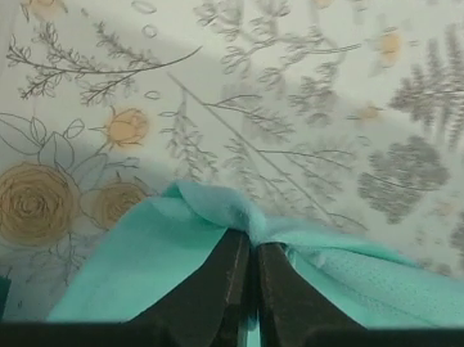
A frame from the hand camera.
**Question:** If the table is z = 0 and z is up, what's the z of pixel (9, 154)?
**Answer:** 0.0 cm

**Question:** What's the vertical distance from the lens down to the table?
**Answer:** 24.7 cm

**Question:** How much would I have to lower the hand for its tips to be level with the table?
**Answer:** 11.6 cm

